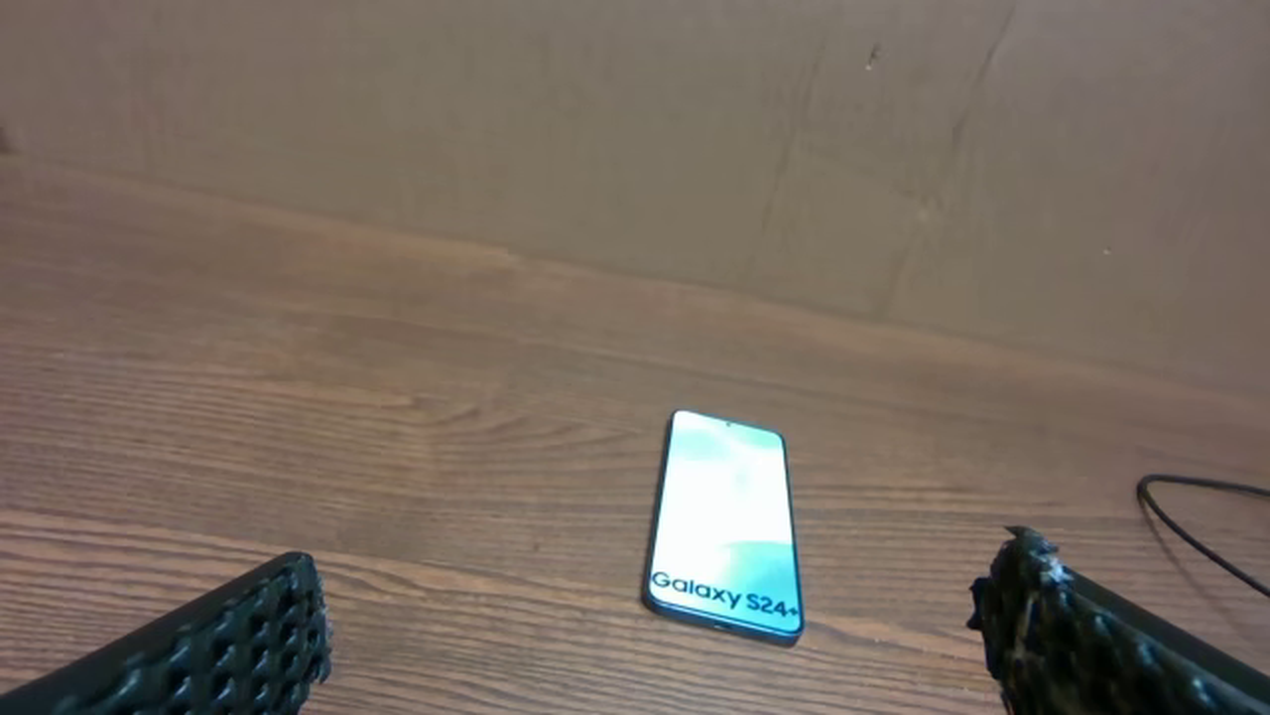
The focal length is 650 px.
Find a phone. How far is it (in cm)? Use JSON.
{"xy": [721, 578], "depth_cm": 30.1}
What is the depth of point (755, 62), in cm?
51.8
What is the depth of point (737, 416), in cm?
44.5
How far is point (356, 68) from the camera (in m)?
0.504
